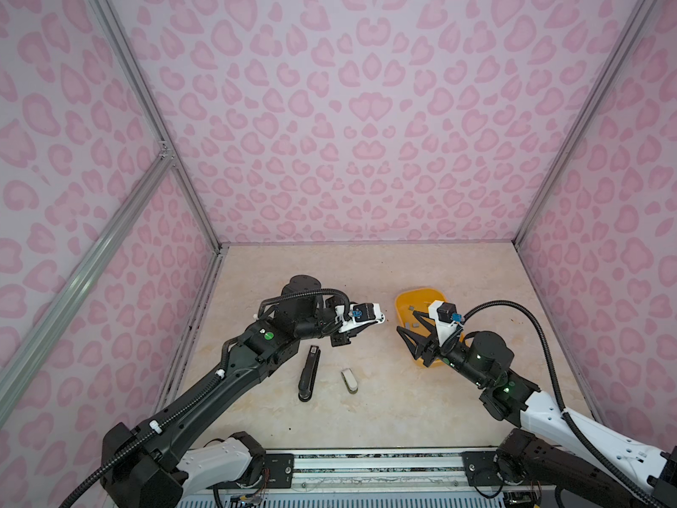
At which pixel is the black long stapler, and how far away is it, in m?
(309, 372), 0.868 m
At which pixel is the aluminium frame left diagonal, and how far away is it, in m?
(166, 159), 0.915 m
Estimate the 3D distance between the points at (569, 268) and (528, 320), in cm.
56.4
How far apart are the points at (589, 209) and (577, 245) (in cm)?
11.3
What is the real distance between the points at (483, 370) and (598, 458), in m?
0.194
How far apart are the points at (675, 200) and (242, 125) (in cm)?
107.9
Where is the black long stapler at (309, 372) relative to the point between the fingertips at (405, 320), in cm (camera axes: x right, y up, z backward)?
-24.2, -16.3, -13.2
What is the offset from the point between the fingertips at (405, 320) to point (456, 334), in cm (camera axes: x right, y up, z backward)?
7.6, -0.7, 12.5
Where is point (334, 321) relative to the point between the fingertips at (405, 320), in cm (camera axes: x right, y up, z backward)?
-16.0, 1.7, 11.9
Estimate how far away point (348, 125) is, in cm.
93.4
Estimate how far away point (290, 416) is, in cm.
83.3
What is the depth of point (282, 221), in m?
1.191
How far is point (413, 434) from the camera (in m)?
0.806
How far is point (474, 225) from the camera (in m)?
1.213
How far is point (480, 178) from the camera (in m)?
1.063
